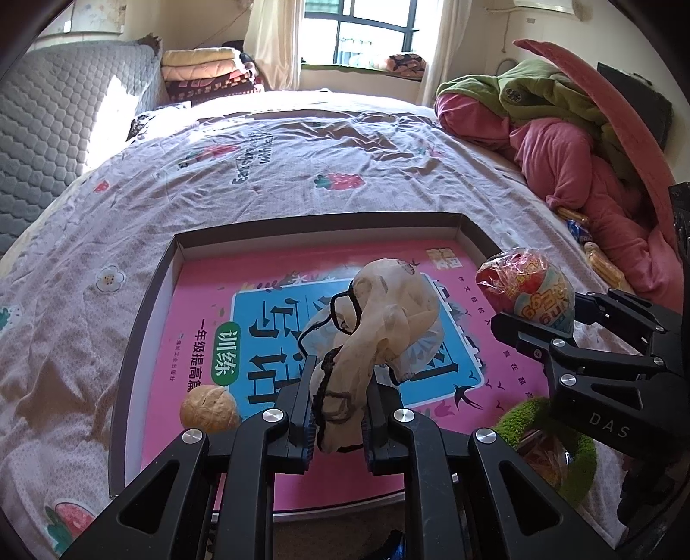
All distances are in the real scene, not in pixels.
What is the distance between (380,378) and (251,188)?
32.0cm

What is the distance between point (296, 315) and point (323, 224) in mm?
97

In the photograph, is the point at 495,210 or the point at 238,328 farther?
the point at 495,210

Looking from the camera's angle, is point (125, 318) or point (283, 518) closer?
point (283, 518)

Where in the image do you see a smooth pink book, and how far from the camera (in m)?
[207,297], 0.200 m

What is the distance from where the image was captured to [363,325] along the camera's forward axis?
0.318 feet

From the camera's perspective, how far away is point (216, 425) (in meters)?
0.11

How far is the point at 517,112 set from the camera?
20.69 inches

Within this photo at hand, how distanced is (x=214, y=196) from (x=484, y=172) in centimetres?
49.3

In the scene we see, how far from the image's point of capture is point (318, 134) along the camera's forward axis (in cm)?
50.1

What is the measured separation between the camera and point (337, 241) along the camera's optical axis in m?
0.25

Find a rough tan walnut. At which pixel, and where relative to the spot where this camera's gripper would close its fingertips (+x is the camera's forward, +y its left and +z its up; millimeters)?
(210, 409), offset (-16, 66, -23)

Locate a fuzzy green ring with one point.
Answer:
(574, 452)

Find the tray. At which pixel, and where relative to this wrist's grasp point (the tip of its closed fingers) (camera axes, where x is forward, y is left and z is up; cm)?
[142, 309], offset (2.2, 14.2, 2.4)

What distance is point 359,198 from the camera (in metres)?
0.33

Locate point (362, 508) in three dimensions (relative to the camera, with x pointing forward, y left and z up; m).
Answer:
(0.094, -0.010, -0.099)

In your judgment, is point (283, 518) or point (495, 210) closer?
point (283, 518)

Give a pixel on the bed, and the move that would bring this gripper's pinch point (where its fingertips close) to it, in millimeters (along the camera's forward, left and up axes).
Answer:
[302, 142], offset (325, 76, 333)

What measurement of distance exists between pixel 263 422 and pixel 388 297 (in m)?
0.06

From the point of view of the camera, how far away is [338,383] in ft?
0.29

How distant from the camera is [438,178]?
401 millimetres

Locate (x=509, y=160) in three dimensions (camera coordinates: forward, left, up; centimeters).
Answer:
(63.0, -52.3, 42.1)
